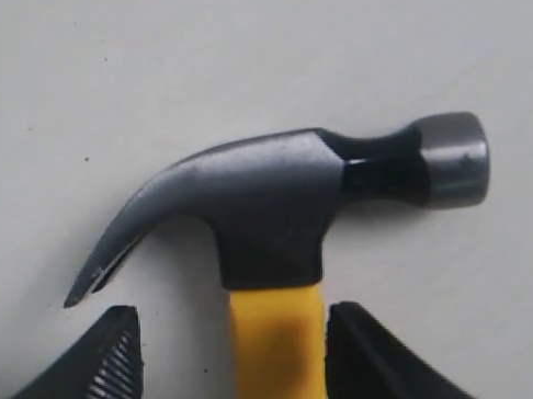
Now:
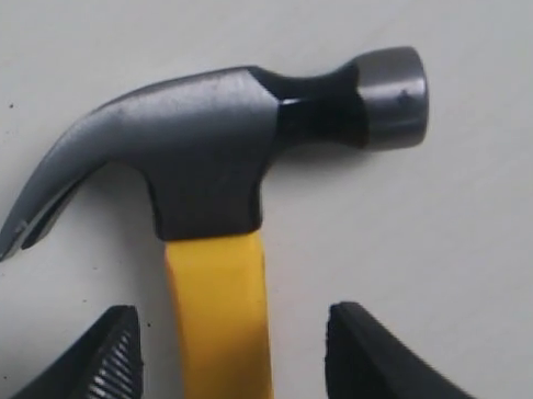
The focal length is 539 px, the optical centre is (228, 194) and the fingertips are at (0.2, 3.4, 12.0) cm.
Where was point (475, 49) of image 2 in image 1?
out of view
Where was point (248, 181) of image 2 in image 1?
[312, 234]
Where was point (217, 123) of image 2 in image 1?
[284, 179]
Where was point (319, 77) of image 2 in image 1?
[383, 138]
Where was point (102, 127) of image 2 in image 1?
[176, 181]
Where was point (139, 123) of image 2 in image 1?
[210, 178]
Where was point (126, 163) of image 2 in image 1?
[195, 215]
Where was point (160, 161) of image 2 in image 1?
[229, 214]
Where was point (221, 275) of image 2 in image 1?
[282, 325]
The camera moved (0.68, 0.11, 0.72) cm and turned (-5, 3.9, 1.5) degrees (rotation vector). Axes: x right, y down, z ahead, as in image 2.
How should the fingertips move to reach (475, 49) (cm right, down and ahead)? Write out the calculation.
Same point in image 1: out of view, so can't triangulate
Estimated depth: about 13.4 cm
Right of the camera = (x - centre x) * depth / focal length = (475 - 228) * 13.4 / 539 = 6.1 cm
Down from the camera = (y - centre y) * depth / focal length = (49 - 194) * 13.4 / 539 = -3.6 cm
From the fingertips = (right, down, depth) - fingertips = (6.1, -3.6, 13.4) - (0.2, 3.4, 12.0) = (5.9, -7.0, 1.4) cm
Between the fingers? no
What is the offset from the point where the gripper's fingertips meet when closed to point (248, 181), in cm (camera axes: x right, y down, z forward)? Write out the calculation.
Same point in image 1: (312, 234)
Lens distortion: small
Without the rotation = (312, 234) rotated by (5, -3.9, -1.5) degrees = (275, 185)
Disparity in x = 275 - 248 = 27 px
Pixels from centre = 275 - 228 = 47 px
Depth = (focal length * move right - pixels from centre * move ahead) / disparity = (539 * 0.68 - 47 * 0.72) / 27 = (366.52 - 33.84) / 27 = 332.68 / 27 = 12.3 cm
Right of the camera = (x - centre x) * depth / focal length = (248 - 228) * 12.3 / 539 = 0.5 cm
Down from the camera = (y - centre y) * depth / focal length = (181 - 194) * 12.3 / 539 = -0.3 cm
From the fingertips = (right, down, depth) - fingertips = (0.5, -0.3, 12.3) - (0.2, 3.4, 12.0) = (0.3, -3.7, 0.3) cm
Between the fingers? no
